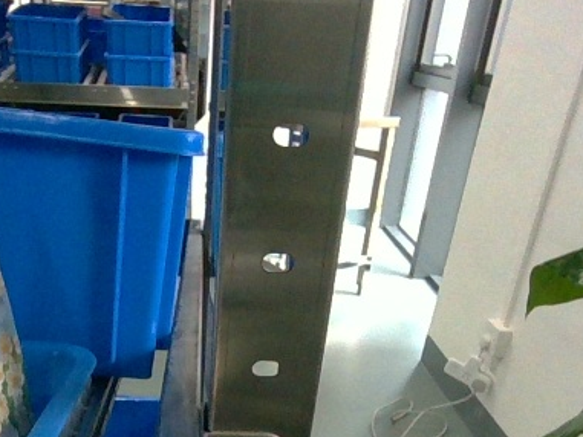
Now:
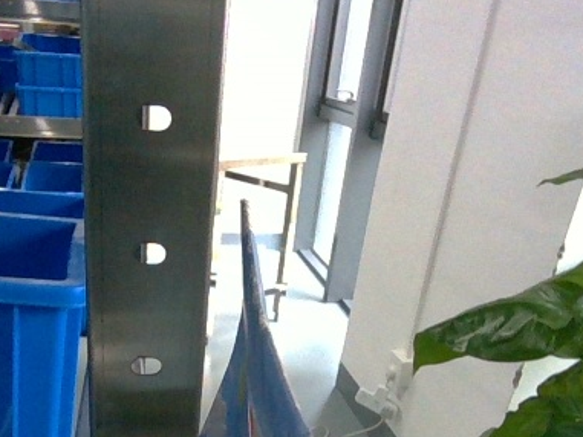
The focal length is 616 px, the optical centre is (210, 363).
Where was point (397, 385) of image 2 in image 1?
[491, 356]
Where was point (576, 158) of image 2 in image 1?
out of view
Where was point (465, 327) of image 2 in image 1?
out of view
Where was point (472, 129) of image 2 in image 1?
out of view
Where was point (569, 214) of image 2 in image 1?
out of view
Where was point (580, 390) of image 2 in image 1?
out of view
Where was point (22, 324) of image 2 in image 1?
[130, 174]
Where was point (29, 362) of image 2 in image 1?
[135, 220]
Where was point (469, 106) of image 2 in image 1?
out of view
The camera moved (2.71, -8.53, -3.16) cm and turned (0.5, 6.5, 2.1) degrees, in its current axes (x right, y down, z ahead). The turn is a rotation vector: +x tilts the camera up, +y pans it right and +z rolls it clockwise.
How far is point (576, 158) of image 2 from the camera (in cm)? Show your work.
Same point in image 1: out of view, so can't triangulate
Depth by eye ≈ 107.5 cm
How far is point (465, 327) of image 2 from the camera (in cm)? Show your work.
Same point in image 1: out of view, so can't triangulate
Depth by eye ≈ 84.9 cm
